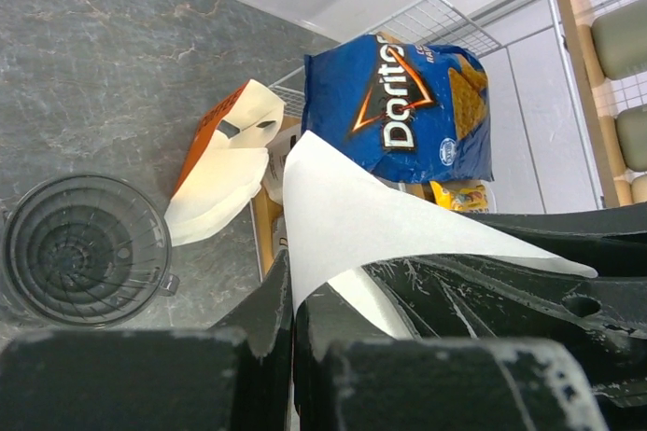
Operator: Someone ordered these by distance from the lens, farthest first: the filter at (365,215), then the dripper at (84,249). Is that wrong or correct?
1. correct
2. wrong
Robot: 2
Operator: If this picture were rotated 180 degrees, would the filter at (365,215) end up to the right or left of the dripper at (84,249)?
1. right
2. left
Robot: 2
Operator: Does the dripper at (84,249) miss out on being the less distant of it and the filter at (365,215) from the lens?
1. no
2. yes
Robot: 2
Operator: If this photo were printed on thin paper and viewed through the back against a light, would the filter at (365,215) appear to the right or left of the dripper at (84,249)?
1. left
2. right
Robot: 1
